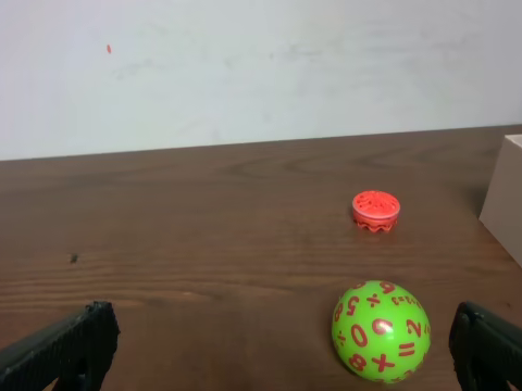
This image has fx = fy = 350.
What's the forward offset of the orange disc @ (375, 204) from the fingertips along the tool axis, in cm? 27.7 cm or so.
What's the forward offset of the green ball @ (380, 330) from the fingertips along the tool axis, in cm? 8.5 cm or so.
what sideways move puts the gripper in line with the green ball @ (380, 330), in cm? I'd say 6.2 cm right.
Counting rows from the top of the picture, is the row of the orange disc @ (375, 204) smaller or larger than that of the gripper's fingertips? The row number is smaller for the orange disc @ (375, 204).
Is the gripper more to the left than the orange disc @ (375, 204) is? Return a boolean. True
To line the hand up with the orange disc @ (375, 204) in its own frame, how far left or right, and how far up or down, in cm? The gripper should go 10.8 cm right and 10.9 cm down.
